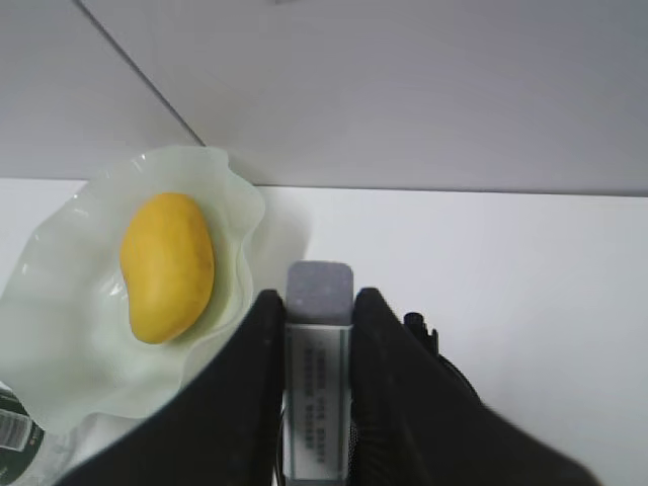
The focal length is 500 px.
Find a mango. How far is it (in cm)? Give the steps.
Location: (167, 260)
Edge pixels: (123, 274), (215, 259)
Apparent span = sqrt((215 - 123)**2 + (274 - 259)**2) = 93 px
Physical span ~ 6.5 cm
Distance = focal length * physical span / apparent span = 500 * 6.5 / 93 = 34.9 cm
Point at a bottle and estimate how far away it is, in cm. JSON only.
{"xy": [34, 456], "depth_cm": 32.3}
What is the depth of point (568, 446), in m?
0.25
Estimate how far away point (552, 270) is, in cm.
29.7
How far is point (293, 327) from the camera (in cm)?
11.0
